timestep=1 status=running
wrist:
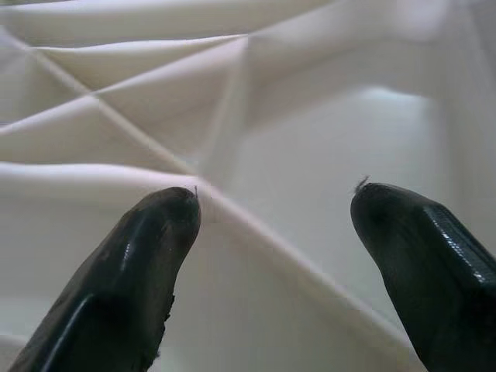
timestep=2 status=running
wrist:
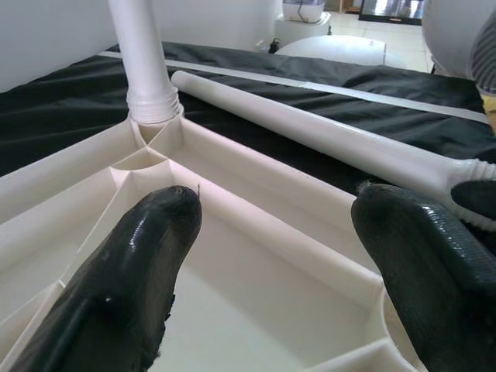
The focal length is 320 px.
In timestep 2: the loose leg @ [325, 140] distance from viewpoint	0.289 metres
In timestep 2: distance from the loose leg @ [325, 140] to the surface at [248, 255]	0.138 metres
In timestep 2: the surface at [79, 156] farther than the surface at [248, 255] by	0.051 metres
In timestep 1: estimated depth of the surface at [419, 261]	0.067 metres
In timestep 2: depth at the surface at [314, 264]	0.195 metres
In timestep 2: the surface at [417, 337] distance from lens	0.071 metres
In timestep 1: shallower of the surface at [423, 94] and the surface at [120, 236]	The surface at [120, 236]
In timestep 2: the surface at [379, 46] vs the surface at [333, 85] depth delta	0.507 metres
